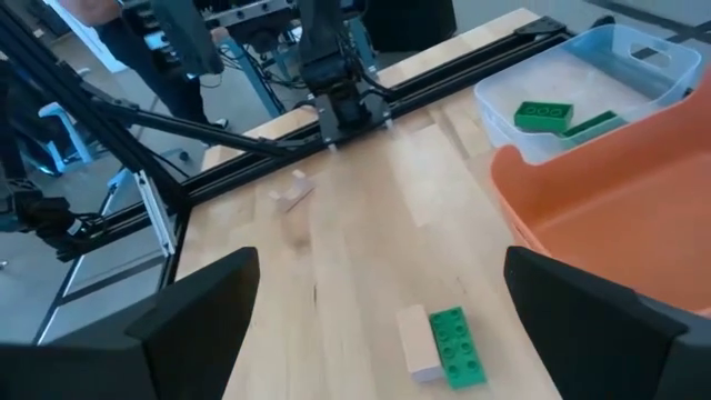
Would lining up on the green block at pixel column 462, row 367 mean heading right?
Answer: Yes.
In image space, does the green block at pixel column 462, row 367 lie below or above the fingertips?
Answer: Below.
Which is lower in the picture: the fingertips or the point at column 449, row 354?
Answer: The point at column 449, row 354.
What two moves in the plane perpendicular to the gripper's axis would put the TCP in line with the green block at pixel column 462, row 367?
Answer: 8.2 centimeters to the right and 18.7 centimeters down.
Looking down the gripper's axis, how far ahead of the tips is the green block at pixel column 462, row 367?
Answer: 13.8 centimeters.
